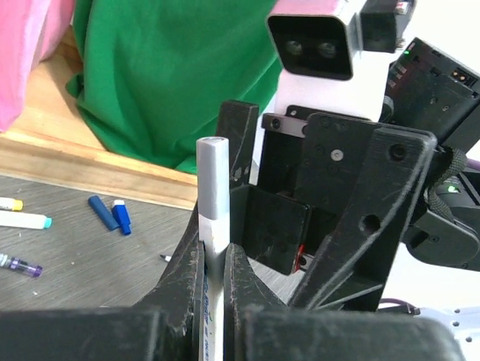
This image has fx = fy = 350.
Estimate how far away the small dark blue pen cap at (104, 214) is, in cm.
37.7
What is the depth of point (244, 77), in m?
0.330
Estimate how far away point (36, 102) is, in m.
0.392
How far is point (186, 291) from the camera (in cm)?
9.2
